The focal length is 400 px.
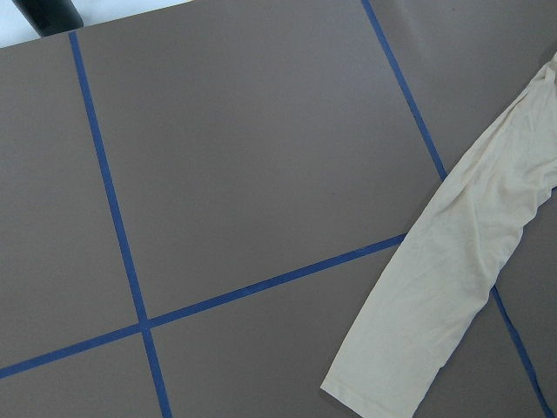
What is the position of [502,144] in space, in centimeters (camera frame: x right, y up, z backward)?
(29.1, 8.6, -52.6)

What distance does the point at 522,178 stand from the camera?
1.690 feet

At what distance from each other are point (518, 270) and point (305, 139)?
30.5 cm

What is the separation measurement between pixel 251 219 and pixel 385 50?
0.983ft

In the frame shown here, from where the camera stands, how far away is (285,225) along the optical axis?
48.8 cm

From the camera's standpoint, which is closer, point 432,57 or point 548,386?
point 548,386

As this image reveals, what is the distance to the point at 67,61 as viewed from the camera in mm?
527

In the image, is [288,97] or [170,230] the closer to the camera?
[170,230]

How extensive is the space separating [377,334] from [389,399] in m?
0.069

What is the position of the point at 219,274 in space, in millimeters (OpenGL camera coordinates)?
(-69, -74, -470)

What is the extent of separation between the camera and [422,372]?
453 millimetres

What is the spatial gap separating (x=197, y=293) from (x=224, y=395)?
114 millimetres

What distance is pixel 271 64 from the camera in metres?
0.541

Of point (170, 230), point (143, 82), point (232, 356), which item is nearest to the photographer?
point (232, 356)

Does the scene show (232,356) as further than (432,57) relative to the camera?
No

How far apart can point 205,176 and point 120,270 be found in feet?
0.485

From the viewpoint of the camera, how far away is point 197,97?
523 mm

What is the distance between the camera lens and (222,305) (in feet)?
1.517

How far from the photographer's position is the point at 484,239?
1.615ft

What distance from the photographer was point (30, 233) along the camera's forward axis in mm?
471

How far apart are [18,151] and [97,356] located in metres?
0.266

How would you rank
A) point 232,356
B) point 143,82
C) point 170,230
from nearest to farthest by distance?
1. point 232,356
2. point 170,230
3. point 143,82

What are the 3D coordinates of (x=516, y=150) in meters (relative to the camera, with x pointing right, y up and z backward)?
(0.309, 0.080, -0.526)
